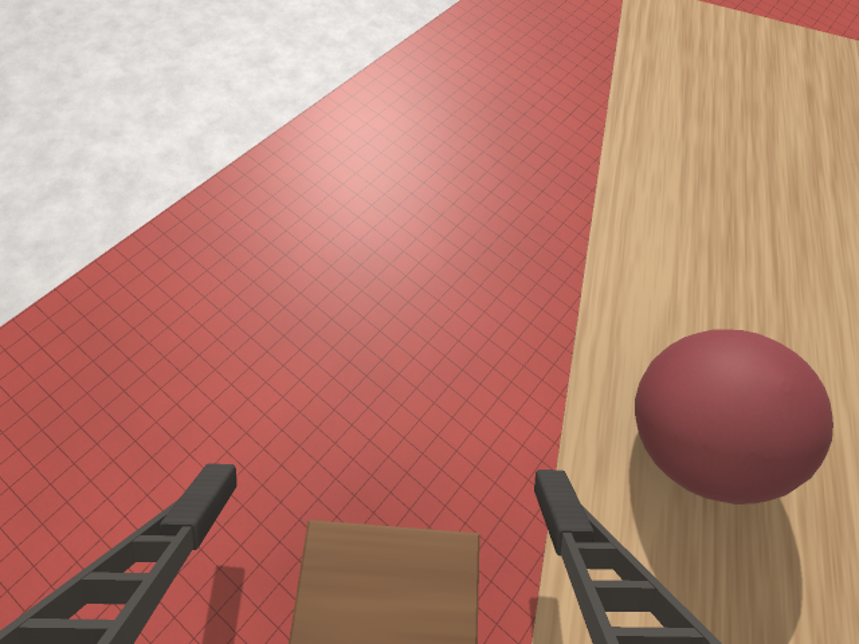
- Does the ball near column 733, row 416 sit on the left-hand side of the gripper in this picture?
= nope
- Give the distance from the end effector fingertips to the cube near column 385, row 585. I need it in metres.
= 0.034
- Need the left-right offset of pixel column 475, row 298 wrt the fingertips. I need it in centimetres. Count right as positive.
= +3.3
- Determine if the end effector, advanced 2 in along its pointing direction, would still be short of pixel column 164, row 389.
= nope
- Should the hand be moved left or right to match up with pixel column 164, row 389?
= left
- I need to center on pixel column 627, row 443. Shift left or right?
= right
